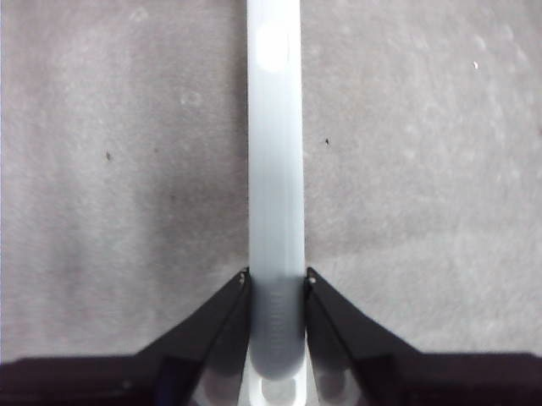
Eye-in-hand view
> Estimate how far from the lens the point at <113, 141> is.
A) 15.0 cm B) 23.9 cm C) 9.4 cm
B) 23.9 cm
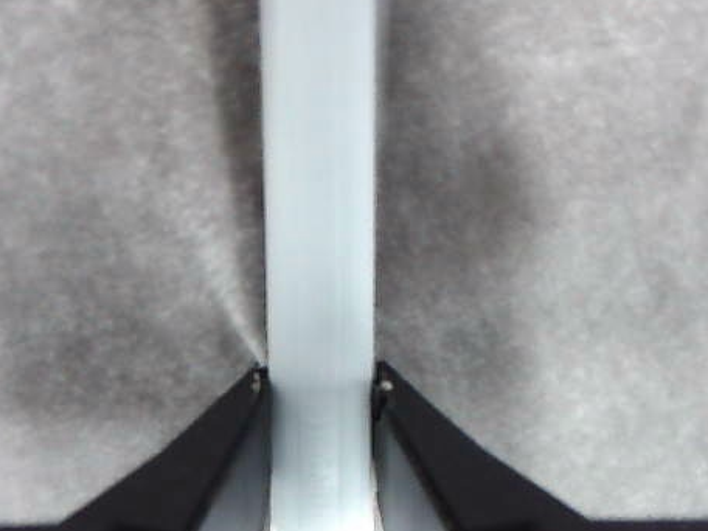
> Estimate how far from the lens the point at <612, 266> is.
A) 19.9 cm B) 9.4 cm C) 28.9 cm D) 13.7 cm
D) 13.7 cm
